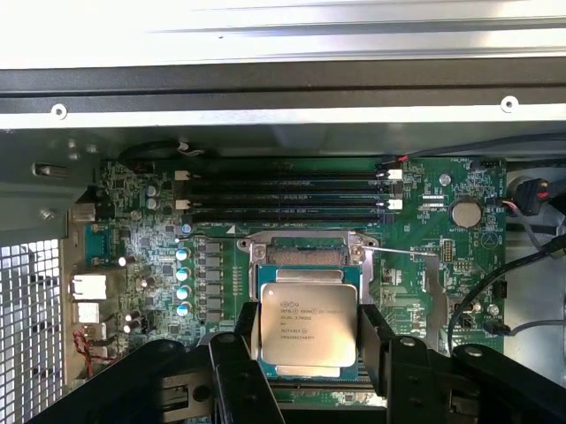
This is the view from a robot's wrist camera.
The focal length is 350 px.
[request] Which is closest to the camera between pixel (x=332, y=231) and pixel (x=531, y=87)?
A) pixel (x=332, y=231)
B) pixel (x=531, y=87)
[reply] B
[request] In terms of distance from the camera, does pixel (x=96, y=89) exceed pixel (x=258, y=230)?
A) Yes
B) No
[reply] B
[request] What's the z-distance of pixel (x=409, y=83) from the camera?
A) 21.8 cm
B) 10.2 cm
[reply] B
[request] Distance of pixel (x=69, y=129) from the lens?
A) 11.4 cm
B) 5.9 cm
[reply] A
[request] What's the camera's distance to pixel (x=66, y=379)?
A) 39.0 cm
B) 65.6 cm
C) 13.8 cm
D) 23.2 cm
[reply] D
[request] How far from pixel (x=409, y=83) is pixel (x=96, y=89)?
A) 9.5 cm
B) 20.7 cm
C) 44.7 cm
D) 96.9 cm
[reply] A
